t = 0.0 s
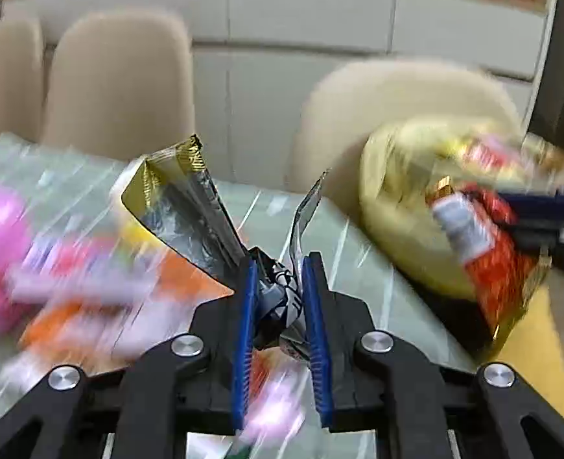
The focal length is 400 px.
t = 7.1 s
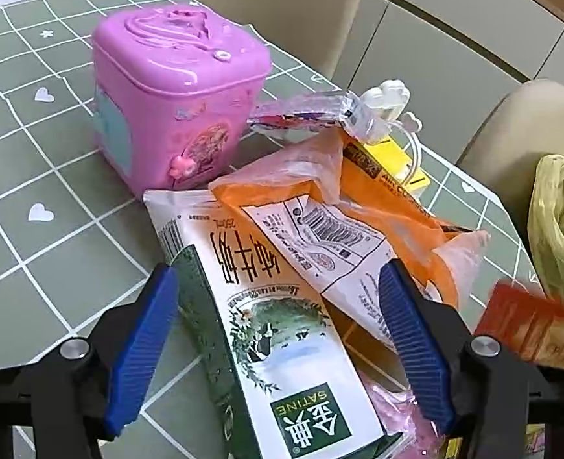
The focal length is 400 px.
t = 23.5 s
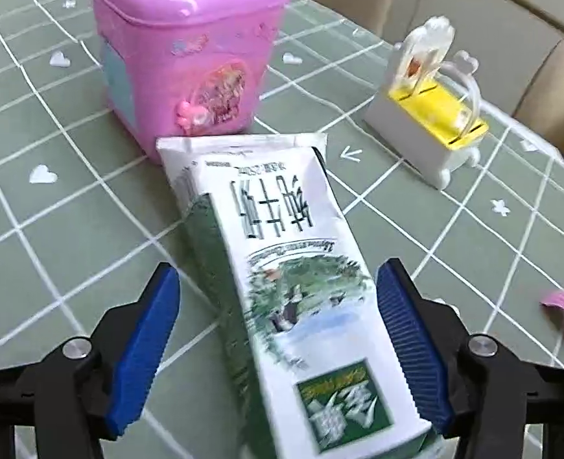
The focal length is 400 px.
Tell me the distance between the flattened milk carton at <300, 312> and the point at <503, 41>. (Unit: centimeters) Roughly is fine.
about 95 centimeters
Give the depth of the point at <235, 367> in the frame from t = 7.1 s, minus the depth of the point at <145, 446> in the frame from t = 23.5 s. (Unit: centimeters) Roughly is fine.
3 centimeters
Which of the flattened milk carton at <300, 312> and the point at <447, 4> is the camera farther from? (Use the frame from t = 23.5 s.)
the point at <447, 4>
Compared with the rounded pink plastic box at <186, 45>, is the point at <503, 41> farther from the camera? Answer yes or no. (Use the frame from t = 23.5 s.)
yes
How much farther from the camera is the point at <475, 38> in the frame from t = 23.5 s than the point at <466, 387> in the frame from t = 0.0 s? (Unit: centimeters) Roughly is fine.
74 centimeters
